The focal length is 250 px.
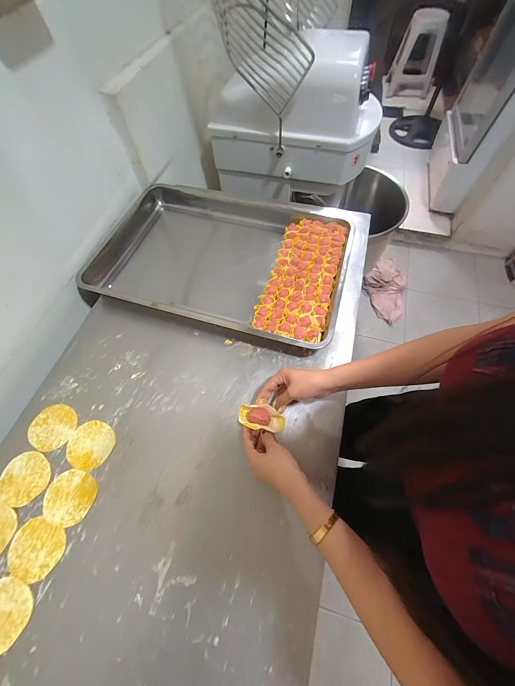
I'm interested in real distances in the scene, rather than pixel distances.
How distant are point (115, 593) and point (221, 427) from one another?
273 millimetres

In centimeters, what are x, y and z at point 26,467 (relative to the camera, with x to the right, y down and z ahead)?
(-41.0, 22.1, 45.1)

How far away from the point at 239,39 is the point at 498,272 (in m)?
1.782

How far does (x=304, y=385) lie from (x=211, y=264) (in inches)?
16.22

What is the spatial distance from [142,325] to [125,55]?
662 mm

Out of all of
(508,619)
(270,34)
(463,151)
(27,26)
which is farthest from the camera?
(463,151)

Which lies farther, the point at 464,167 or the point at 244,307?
the point at 464,167

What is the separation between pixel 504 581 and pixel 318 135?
0.950 meters

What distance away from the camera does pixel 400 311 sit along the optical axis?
145.1 cm

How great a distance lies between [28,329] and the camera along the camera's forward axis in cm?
50.9

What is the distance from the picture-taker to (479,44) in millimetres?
1687

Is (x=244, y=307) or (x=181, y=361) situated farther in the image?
(x=244, y=307)

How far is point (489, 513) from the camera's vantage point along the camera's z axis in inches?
6.09

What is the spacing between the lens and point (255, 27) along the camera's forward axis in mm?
578

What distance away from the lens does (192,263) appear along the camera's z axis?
0.644m

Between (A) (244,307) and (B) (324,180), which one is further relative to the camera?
(B) (324,180)

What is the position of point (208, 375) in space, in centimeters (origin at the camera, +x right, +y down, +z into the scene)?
(-10.0, 6.7, 51.6)

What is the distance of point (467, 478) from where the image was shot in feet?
0.559

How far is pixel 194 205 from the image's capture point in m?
0.729

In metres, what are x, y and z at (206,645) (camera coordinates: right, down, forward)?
(-0.069, 0.413, 0.346)

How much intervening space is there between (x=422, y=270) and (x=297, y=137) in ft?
4.052

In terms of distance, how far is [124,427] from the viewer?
1.567 feet

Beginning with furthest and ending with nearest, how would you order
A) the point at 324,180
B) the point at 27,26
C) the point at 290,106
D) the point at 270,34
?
the point at 324,180 → the point at 290,106 → the point at 270,34 → the point at 27,26
